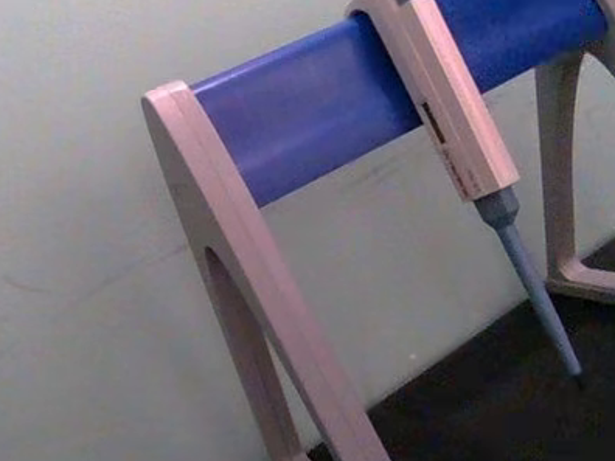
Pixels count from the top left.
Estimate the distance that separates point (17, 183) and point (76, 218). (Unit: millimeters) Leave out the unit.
38

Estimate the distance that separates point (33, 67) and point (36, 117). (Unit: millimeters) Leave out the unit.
27

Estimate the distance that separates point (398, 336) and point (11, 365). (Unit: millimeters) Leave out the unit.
261

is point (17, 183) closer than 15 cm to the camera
No.

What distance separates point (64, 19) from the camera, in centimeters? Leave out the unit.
32.8

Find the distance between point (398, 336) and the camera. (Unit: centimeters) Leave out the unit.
44.9

